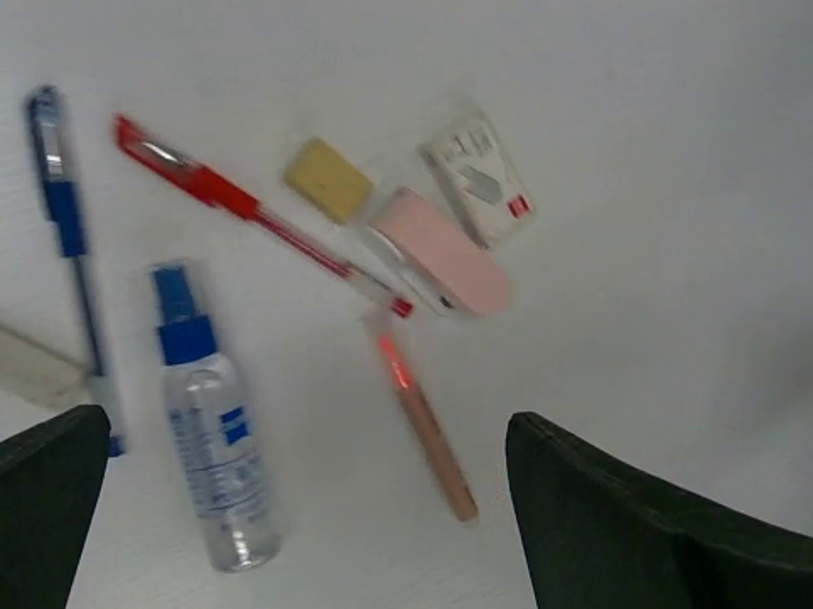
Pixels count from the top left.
Q: Length of the tan eraser at (x=317, y=174)? Answer in a sentence.
A: It comes to about 3.4 cm.
Q: Let's figure out how wide the tan eraser at (x=317, y=174) is. Tell me briefly.
A: Something like 2.2 cm.
Q: How far does the camera sit from the tan eraser at (x=317, y=174)? Tell me briefly.
A: About 27.5 cm.
Q: Along the viewing direction, how far away is the red pen at (x=174, y=166)? Tell me briefly.
A: 26.5 cm or so.
